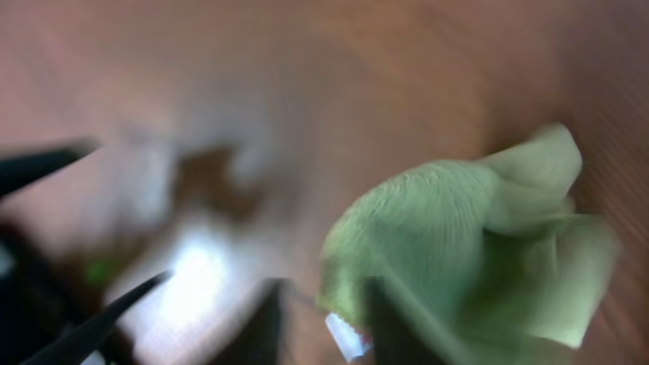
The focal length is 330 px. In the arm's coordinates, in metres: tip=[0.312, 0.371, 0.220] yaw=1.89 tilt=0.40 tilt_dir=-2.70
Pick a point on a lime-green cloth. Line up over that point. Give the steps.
Lime-green cloth: pixel (492, 262)
Spot straight below the gripper: (335, 210)
Error right in the picture ≈ 0.146 m
Error up in the picture ≈ -0.045 m
Picture right, in the arm's axes = (cos(yaw), sin(yaw)) = (cos(1.89), sin(1.89)) = (-0.314, 0.949)
Picture up, in the arm's axes = (-sin(yaw), cos(yaw)) = (-0.949, -0.314)
Move = error right × picture right + error up × picture up = 0.146 × (-0.314, 0.949) + (-0.045) × (-0.949, -0.314) = (-0.003, 0.153) m
New position = tip + move = (0.312, 0.371) + (-0.003, 0.153) = (0.309, 0.524) m
Distance to move = √((-0.003)² + 0.153²) = 0.153 m
Already lined up (within 0.02 m)? 0.153 ≥ 0.02, so no
